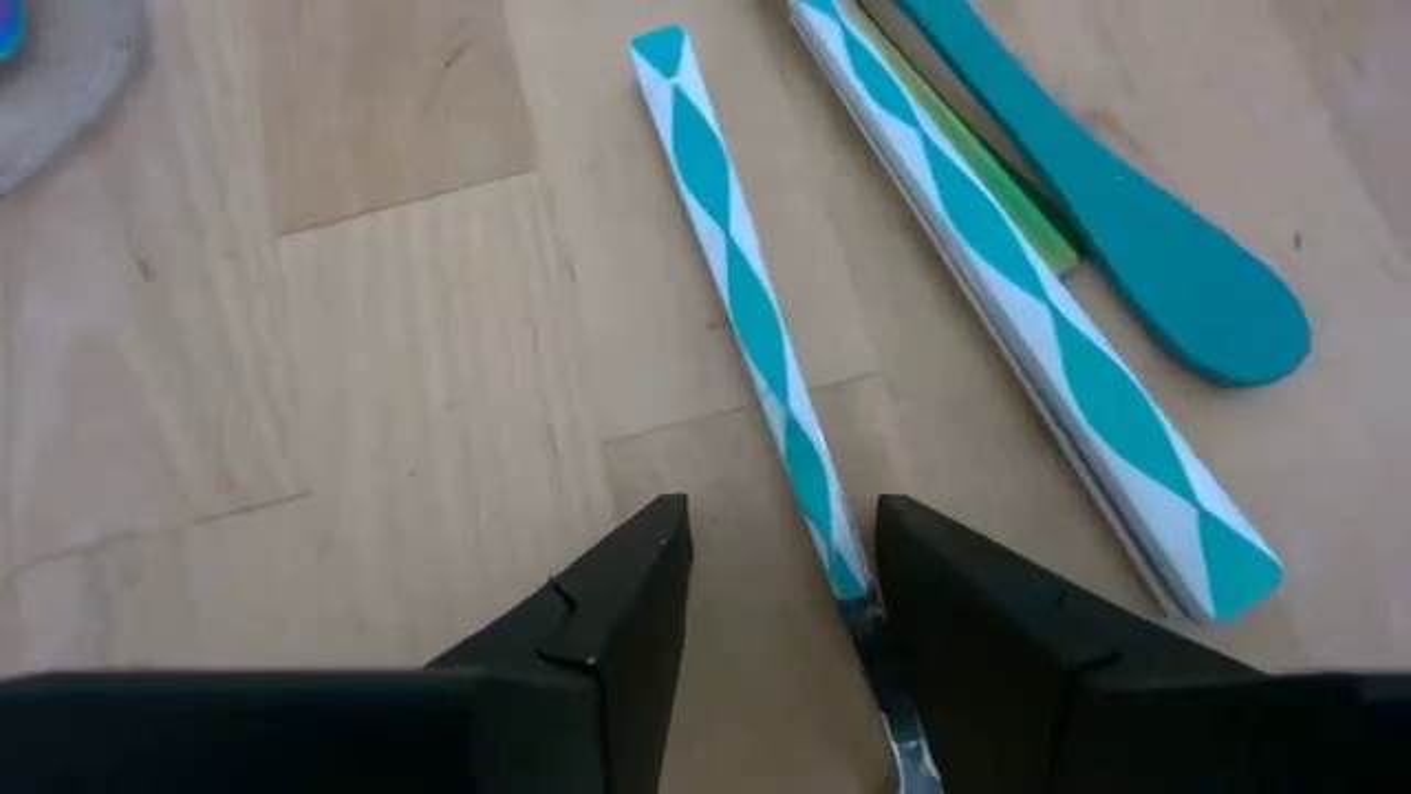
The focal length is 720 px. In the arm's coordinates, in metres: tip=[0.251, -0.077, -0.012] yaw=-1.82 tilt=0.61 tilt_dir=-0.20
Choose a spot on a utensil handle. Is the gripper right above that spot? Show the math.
Utensil handle: at (739, 309)
Where the gripper would land: (779, 521)
Offset right in the picture ≈ -0.006 m
Offset up in the picture ≈ 0.028 m
Picture right, in the arm's axes = (cos(yaw), sin(yaw)) = (cos(-1.82), sin(-1.82)) = (-0.247, -0.969)
Picture up, in the arm's axes = (-sin(yaw), cos(yaw)) = (0.969, -0.247)
Move = offset right · picture right + offset up · picture up = -0.006 · (-0.247, -0.969) + 0.028 · (0.969, -0.247) = (0.029, -0.001) m
Target = tip + move = (0.251, -0.077) + (0.029, -0.001) = (0.280, -0.078) m
Distance to move = √(0.029² + (-0.001)²) = 0.029 m
Lined up (within 0.02 m)? 0.029 ≥ 0.02, so no
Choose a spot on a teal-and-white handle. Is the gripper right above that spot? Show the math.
Teal-and-white handle: at (834, 530)
Where the gripper would land: (779, 521)
Offset right in the picture ≈ 0.007 m
Offset up in the picture ≈ -0.002 m
Picture right, in the arm's axes = (cos(yaw), sin(yaw)) = (cos(-1.82), sin(-1.82)) = (-0.247, -0.969)
Picture up, in the arm's axes = (-sin(yaw), cos(yaw)) = (0.969, -0.247)
Move = offset right · picture right + offset up · picture up = 0.007 · (-0.247, -0.969) + (-0.002) · (0.969, -0.247) = (-0.004, -0.006) m
Target = tip + move = (0.251, -0.077) + (-0.004, -0.006) = (0.247, -0.083) m
Distance to move = √((-0.004)² + (-0.006)²) = 0.007 m
Lined up (within 0.02 m)? 0.007 < 0.02, so yes
